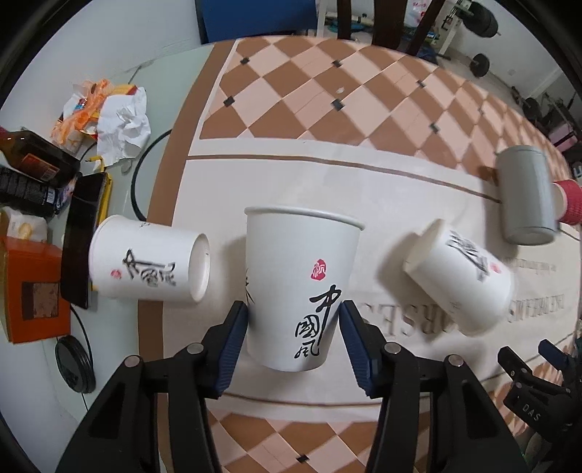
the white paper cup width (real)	53 mm.
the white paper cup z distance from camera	102 mm.
